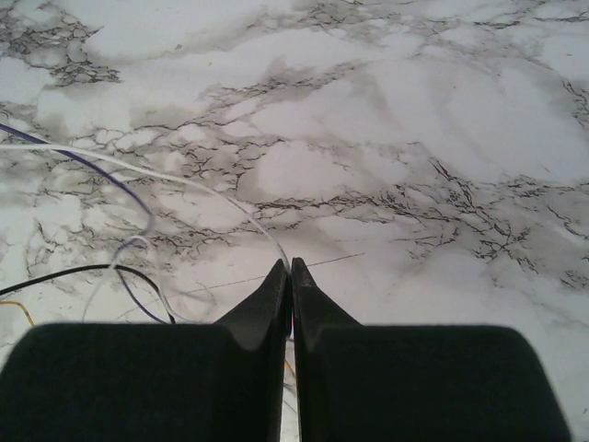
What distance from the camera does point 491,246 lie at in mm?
235

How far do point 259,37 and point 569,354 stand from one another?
307mm

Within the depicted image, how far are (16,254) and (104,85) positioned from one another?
6.09 inches

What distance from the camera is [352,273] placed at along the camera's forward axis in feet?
0.804

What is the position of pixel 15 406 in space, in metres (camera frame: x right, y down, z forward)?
(-0.023, 0.015, 0.029)

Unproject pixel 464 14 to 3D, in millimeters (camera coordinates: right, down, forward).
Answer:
(123, -153, 263)

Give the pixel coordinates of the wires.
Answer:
(138, 198)

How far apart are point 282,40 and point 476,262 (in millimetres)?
216

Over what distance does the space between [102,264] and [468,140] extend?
0.926ft

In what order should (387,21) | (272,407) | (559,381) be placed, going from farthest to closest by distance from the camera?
(387,21)
(559,381)
(272,407)

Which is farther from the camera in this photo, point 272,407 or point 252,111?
point 252,111

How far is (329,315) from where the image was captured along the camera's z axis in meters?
0.087

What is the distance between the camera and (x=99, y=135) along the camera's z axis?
0.957ft

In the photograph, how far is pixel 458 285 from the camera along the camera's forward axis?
0.234 m

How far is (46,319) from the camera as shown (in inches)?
10.76

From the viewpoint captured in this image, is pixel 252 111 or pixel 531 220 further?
pixel 252 111

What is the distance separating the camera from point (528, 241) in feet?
0.761

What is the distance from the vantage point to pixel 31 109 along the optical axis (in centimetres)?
30.6
